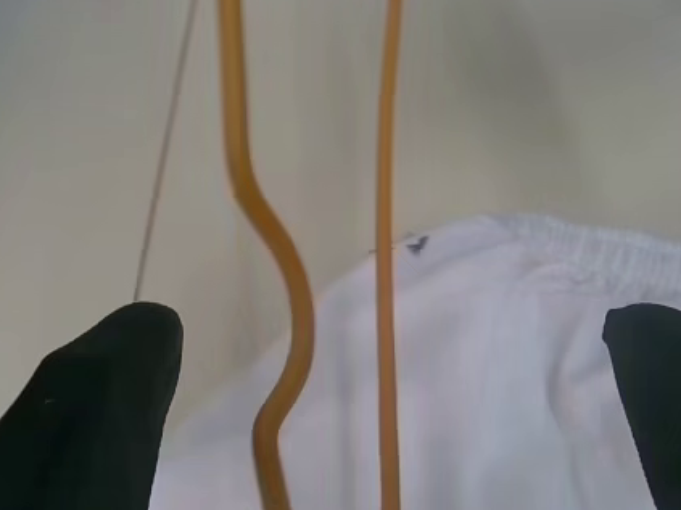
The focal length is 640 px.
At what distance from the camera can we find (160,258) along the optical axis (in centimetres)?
32.5

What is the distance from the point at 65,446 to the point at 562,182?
277mm

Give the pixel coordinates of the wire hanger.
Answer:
(387,213)

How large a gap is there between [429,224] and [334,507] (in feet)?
0.456

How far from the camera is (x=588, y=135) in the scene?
1.033 ft

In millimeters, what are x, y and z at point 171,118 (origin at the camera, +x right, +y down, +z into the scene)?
(-103, -83, 389)

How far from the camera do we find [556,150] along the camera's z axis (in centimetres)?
31.3

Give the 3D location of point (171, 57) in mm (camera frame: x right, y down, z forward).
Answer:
(-112, -132, 425)

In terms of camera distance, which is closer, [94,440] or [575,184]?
[94,440]

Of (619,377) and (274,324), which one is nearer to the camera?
(619,377)

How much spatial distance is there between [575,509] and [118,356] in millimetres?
185

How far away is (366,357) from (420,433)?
0.115ft

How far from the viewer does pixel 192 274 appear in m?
0.315

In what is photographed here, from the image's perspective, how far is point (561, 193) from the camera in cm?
29.7

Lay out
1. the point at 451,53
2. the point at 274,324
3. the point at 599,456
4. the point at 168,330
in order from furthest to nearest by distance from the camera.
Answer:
the point at 451,53 → the point at 274,324 → the point at 599,456 → the point at 168,330

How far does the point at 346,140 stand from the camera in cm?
34.4

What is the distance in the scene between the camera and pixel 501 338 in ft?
0.790

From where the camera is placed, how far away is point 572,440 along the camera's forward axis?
8.72 inches
